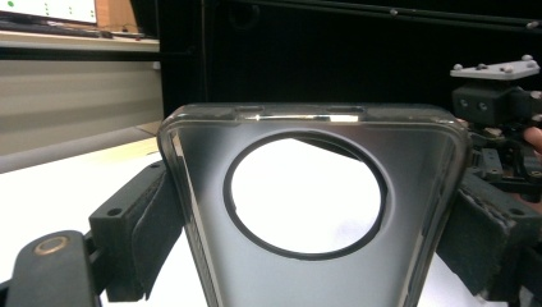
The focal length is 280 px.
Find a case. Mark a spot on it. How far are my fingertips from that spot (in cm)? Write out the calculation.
Where the fingertips would meet: pixel (294, 171), depth ≈ 11.4 cm
Case: pixel (407, 140), depth ≈ 6.8 cm
Forward = object depth - fingertip depth = 6.8 - 11.4 = -4.6 cm
Right of the fingertips ≈ 2.4 cm
Down from the fingertips ≈ -1.1 cm
Total distance = sqrt(forward^2 + right^2 + down^2) = sqrt((-4.6)^2 + 2.4^2 + (-1.1)^2) = 5.3 cm
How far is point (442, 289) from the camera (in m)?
0.271
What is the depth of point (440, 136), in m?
0.066
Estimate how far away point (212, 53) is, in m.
1.478
